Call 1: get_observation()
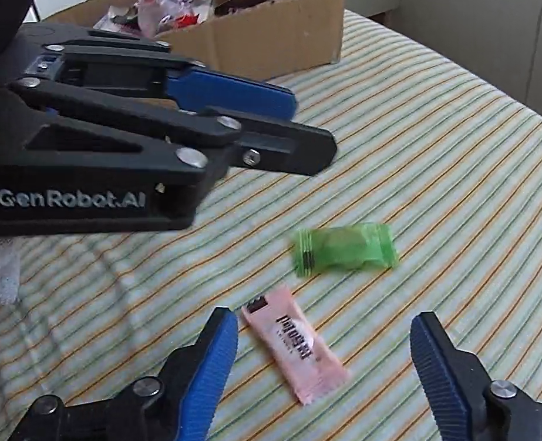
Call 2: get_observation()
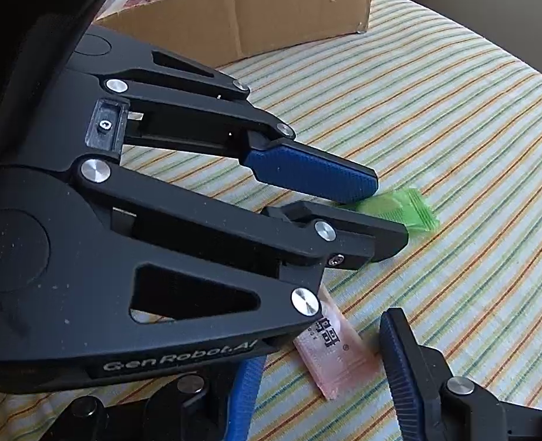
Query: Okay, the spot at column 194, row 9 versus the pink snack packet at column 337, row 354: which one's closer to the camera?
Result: pink snack packet at column 337, row 354
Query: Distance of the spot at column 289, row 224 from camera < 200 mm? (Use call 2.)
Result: Yep.
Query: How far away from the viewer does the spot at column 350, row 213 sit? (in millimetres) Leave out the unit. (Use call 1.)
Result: 178
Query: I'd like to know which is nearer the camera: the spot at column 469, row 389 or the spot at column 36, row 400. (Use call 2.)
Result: spot at column 469, row 389
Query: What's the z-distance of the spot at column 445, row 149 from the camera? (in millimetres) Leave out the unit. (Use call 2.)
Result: 162
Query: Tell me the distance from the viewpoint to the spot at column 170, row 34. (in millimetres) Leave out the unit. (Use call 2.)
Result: 186
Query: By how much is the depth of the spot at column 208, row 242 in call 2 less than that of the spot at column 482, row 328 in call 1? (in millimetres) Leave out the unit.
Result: 51
